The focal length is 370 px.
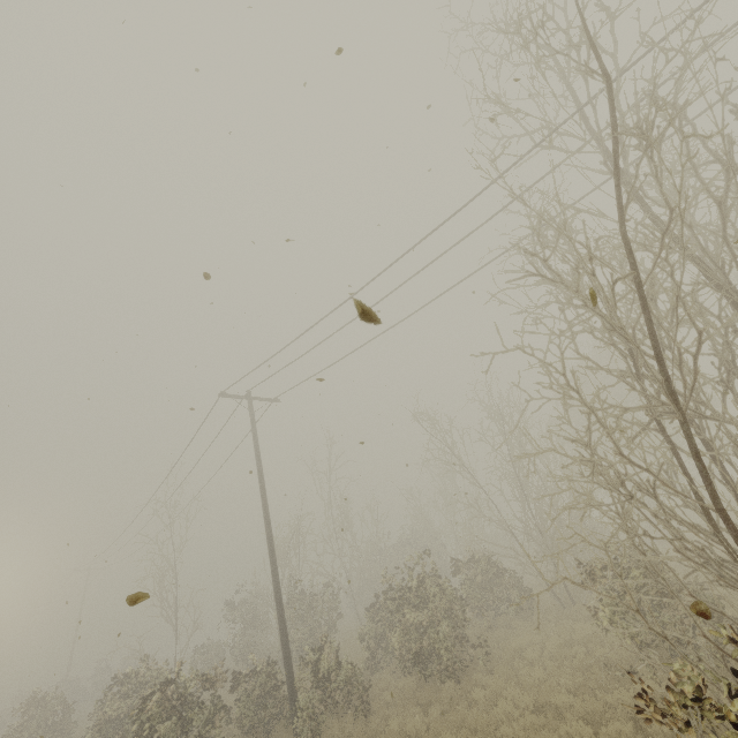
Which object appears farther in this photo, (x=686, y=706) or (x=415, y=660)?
(x=415, y=660)

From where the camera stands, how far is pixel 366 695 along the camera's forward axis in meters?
11.9

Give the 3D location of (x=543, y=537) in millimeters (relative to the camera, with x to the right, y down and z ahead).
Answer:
(7238, 7000, 15289)

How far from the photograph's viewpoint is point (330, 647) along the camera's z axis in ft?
42.0

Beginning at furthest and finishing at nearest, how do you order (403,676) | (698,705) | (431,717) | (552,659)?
(403,676), (552,659), (431,717), (698,705)

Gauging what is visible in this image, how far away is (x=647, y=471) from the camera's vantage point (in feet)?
13.1

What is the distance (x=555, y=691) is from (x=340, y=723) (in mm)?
6052

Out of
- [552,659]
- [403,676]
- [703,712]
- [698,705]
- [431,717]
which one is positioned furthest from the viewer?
[403,676]

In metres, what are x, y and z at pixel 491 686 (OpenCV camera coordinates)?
(3.29, 8.52, 9.89)

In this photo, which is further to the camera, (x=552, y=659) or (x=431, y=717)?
(x=552, y=659)

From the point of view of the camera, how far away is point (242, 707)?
38.9ft

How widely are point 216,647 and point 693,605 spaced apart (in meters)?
31.8

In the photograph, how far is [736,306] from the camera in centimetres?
573

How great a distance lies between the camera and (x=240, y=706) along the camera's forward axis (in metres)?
11.9

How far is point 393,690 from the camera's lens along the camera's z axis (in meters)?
12.5

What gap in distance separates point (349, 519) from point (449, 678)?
1692cm

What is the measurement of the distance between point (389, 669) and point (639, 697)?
44.8 ft

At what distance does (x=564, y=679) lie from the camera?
9438mm

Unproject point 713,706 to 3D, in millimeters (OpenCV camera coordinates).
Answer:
(3225, 3160, 3457)

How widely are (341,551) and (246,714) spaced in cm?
1509

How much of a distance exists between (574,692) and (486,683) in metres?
2.71

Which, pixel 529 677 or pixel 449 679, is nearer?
pixel 529 677

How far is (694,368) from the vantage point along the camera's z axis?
3.96m
